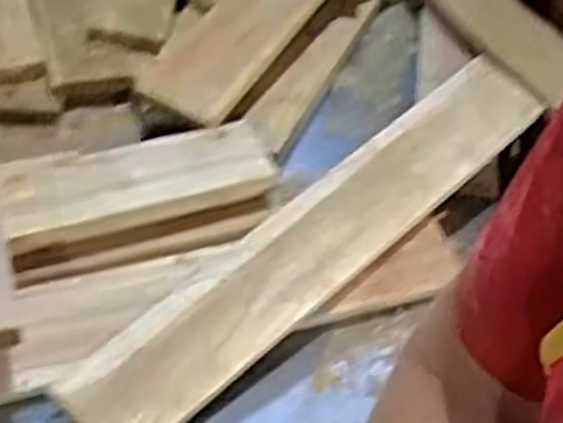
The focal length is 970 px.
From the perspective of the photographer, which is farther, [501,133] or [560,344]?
[501,133]

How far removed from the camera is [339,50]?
3.578ft

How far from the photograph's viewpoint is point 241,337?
743 mm

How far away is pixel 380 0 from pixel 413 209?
0.40 meters

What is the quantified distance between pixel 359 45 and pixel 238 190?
0.36 metres

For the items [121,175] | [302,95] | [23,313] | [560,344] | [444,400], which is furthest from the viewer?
[302,95]

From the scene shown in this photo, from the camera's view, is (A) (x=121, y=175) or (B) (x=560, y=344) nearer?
(B) (x=560, y=344)

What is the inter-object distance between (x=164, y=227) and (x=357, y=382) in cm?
20.7

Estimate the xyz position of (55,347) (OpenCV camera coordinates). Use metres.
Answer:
(-0.171, 0.103, 0.739)

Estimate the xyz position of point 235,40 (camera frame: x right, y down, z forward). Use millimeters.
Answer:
(-48, -177, 1011)

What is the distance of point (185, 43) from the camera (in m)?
1.03

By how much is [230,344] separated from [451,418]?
0.34 m

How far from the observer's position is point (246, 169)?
84.2 cm

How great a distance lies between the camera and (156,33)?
3.557 feet

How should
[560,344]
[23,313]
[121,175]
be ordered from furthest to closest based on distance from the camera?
[121,175] → [23,313] → [560,344]

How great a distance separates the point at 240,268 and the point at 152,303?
0.242 ft

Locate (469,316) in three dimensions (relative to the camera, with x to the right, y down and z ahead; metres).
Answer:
(0.077, 0.043, 0.394)

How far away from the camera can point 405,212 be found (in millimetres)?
835

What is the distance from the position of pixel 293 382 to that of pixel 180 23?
48.1cm

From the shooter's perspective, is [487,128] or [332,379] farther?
[487,128]

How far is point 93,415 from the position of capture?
27.35 inches

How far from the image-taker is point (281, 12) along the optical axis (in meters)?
1.07

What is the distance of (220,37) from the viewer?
1.02 metres
